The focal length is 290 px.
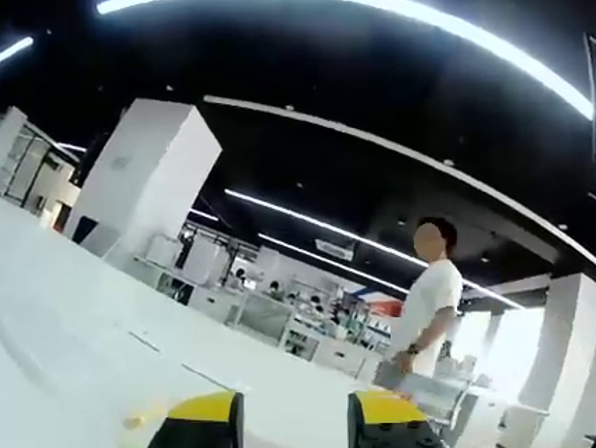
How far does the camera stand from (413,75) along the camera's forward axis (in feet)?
7.050

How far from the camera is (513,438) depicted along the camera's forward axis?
227.0cm

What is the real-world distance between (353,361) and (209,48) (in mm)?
3251

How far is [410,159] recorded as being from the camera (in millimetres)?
3049

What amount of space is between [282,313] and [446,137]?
229.2 cm

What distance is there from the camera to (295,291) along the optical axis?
4.418m

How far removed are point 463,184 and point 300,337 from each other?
2.453 meters

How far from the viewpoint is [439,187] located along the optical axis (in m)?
3.217

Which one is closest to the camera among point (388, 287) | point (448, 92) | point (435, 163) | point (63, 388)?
point (63, 388)

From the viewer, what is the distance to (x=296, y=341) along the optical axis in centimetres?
238.2

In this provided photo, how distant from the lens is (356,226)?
4.835 metres

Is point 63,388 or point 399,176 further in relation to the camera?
point 399,176

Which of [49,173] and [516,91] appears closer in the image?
[516,91]

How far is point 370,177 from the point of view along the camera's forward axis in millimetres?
3621

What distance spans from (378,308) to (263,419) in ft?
13.832

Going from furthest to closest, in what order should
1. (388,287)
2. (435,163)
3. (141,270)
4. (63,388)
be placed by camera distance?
(388,287), (141,270), (435,163), (63,388)

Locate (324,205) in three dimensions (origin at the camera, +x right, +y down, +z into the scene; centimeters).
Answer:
(41.7, -30.1, 464.0)

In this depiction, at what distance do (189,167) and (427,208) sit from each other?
313.2 centimetres

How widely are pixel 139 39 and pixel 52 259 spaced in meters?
3.084

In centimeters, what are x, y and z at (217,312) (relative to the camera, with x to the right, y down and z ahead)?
(-69.8, 74.9, 238.2)

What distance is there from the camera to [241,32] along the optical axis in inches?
89.98

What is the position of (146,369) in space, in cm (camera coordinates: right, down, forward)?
(-22.1, 20.3, 34.5)

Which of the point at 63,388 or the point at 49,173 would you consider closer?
the point at 63,388
